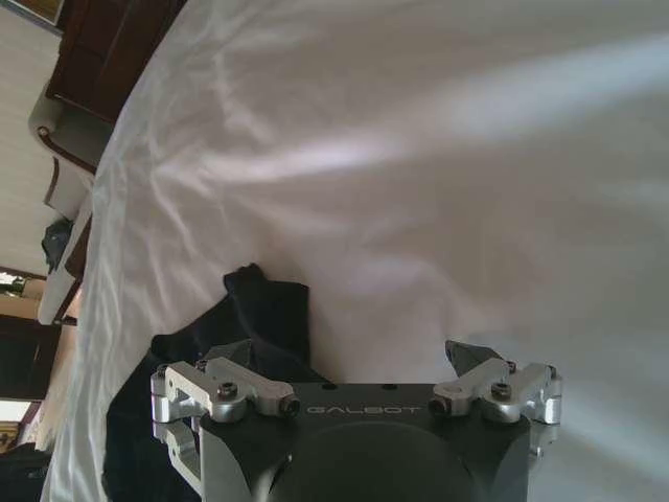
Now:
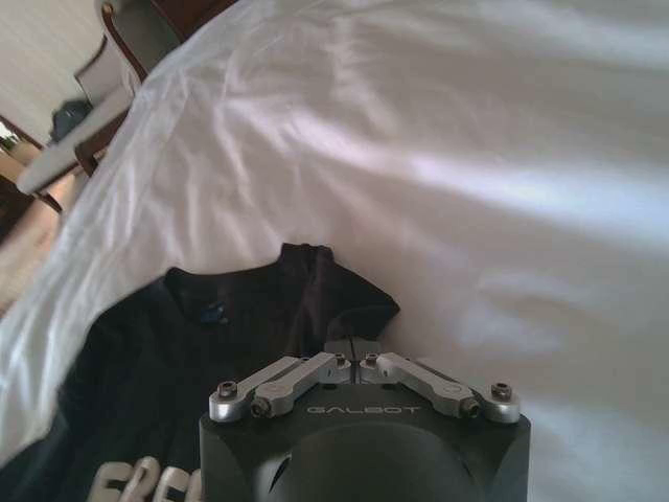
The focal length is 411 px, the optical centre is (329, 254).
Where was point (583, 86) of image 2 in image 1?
[391, 33]
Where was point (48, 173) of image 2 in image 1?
[58, 297]
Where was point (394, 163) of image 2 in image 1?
[281, 167]
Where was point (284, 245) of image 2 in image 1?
[225, 276]
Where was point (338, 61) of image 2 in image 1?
[222, 95]
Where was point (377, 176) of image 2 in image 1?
[274, 183]
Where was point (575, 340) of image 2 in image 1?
[438, 255]
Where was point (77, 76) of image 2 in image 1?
[47, 202]
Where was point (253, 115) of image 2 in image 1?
[177, 174]
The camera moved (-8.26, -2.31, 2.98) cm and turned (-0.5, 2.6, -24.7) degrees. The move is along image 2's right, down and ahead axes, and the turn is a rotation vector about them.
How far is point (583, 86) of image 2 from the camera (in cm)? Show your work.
In image 1: (391, 33)
Lens distortion: small
With the camera's turn undone = (391, 33) rotated by (0.5, -2.6, 24.7) degrees = (459, 73)
Shift in x = 459 - 583 = -124 px
Pixels from centre = 459 - 329 = 130 px
Depth = (focal length * move right - pixels from centre * move ahead) / shift = (411 * (-8.26) - 130 * 2.98) / (-124) = (-3394.86 - 387.4) / (-124) = -3782.26 / (-124) = 30.5 cm
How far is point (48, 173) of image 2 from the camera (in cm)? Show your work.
In image 1: (58, 297)
Lens distortion: small
With the camera's turn undone = (58, 297) rotated by (0.5, -2.6, 24.7) degrees = (39, 170)
Shift in x = 39 - 48 = -9 px, too small to triangulate
Depth: about 321.2 cm
